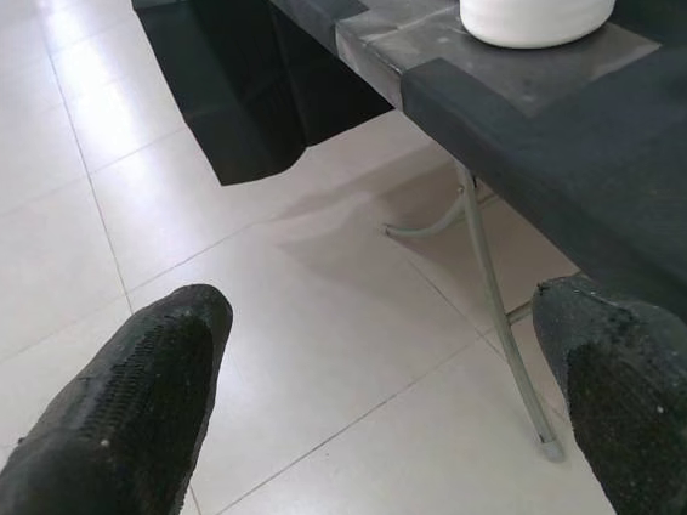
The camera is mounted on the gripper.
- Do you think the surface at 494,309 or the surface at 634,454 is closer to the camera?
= surface at 634,454
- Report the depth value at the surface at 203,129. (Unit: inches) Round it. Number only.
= 32
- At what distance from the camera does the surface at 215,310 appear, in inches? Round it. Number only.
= 4
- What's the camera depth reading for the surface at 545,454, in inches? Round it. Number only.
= 30
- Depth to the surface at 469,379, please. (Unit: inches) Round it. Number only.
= 34
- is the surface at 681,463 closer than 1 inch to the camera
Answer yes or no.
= No
